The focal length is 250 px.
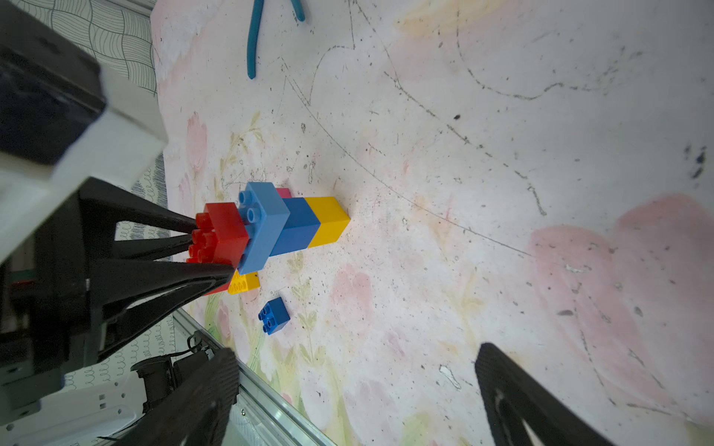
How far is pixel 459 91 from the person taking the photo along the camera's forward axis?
0.170 m

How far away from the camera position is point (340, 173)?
0.814 feet

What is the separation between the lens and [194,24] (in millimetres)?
455

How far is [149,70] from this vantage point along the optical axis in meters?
0.649

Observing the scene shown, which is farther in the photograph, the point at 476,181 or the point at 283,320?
the point at 283,320

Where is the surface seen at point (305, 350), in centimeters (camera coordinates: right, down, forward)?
(-5.9, 15.2, 30.9)

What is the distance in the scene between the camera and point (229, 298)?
0.448 meters

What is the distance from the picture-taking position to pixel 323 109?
256 mm

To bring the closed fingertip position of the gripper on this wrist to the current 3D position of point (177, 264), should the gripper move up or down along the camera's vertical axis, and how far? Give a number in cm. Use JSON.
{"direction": "up", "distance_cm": 2.6}

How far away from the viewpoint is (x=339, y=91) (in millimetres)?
240

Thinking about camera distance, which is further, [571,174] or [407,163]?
[407,163]

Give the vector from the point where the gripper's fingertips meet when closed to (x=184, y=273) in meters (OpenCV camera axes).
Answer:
(-0.100, -0.020, 0.051)

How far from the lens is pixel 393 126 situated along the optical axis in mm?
205

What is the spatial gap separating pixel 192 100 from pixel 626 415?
0.658 metres

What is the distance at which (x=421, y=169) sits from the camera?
19.2 cm

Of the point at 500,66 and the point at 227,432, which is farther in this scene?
the point at 227,432

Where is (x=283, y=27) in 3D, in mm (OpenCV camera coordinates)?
(-81, -205, 288)

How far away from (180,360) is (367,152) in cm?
53.2

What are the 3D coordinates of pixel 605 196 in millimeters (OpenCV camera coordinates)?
(130, -11, 128)

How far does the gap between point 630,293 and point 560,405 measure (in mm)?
104

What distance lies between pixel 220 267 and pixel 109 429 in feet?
1.247

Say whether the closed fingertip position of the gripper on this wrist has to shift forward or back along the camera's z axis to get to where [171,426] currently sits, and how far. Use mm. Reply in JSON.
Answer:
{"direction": "back", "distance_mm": 31}

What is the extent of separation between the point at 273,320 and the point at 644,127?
0.351m

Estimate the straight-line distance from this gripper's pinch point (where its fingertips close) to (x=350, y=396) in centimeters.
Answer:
21.0

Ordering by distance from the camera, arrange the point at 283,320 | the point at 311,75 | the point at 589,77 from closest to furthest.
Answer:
the point at 589,77, the point at 311,75, the point at 283,320

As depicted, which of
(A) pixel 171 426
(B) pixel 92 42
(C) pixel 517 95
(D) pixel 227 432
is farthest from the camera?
(B) pixel 92 42

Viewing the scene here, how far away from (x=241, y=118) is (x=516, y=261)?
375mm
